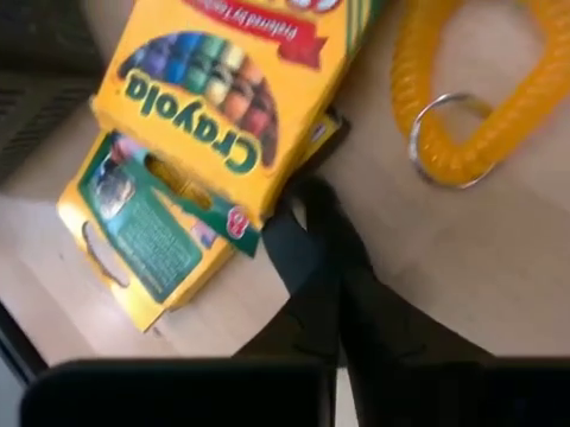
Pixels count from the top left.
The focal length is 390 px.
is the surface at x=277, y=91 further away than 3 inches from cam
Reply YES or NO.
YES
Camera-to-surface at x=2, y=27 range? Measure in inches.
4.8 inches
How far from the camera would you say the surface at x=411, y=145 is? Measure in inches.
4.0 inches
